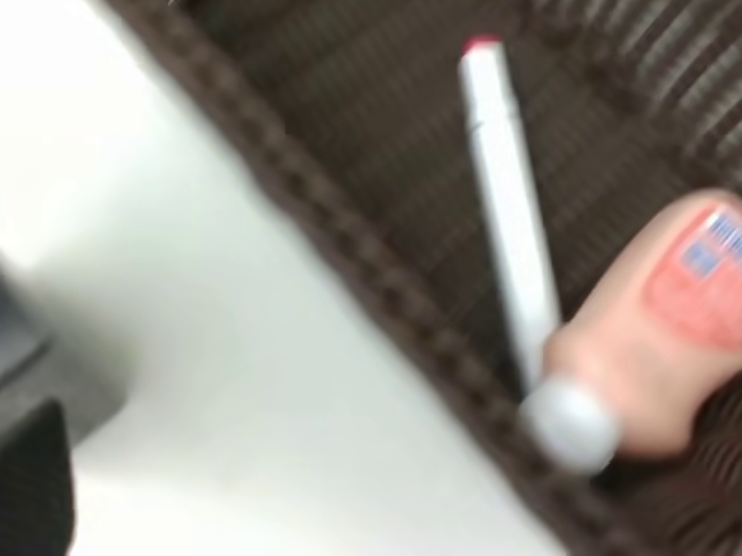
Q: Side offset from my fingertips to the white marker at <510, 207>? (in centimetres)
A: 4.6 centimetres to the right
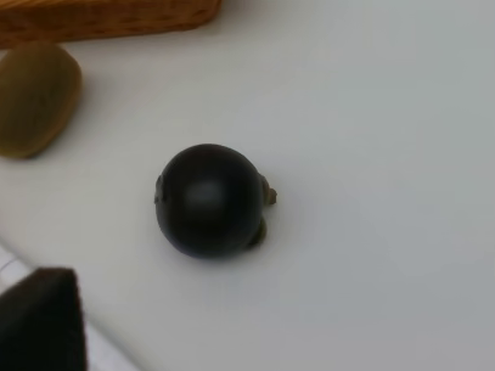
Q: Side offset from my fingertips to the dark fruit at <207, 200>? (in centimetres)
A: 7.2 centimetres to the left
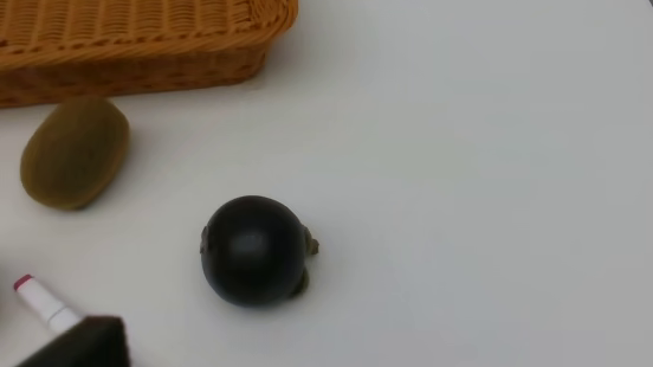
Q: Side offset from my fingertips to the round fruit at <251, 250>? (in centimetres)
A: 7.2 centimetres to the left
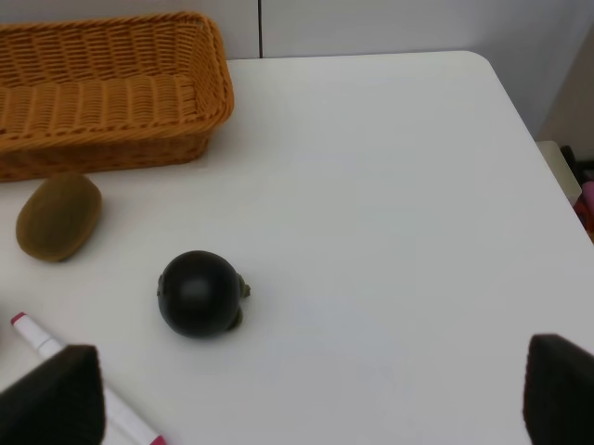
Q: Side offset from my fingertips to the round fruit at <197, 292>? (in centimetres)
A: 7.2 centimetres to the left
